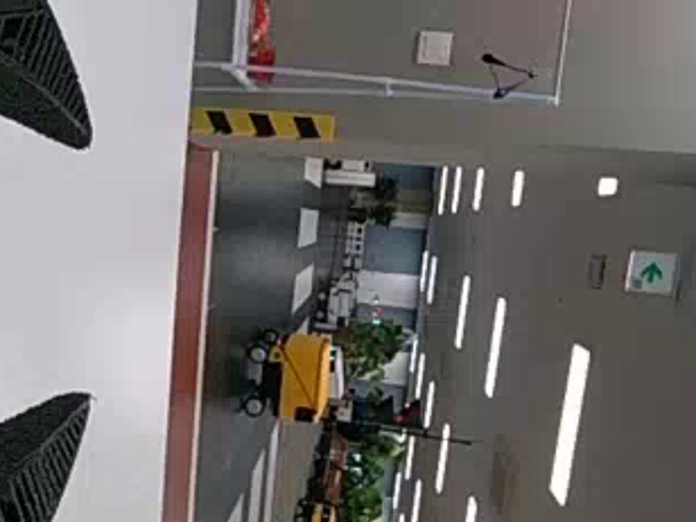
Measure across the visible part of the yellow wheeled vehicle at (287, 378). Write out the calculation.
Real size ≈ 72.4 cm
Edge pixels: (284, 415), (291, 334)
Size in the image = √((291 − 284)² + (415 − 334)²) = 81 px
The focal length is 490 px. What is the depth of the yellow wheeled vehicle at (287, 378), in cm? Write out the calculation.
Distance from the camera = focal length × real size / size in the image = 490 × 72.4 / 81 = 438.0 cm
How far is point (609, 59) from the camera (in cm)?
177.8
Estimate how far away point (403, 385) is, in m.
11.99
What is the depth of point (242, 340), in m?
4.41
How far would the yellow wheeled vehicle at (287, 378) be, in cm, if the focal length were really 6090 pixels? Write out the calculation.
Distance from the camera = focal length × real size / size in the image = 6090 × 72.4 / 81 = 5443.4 cm
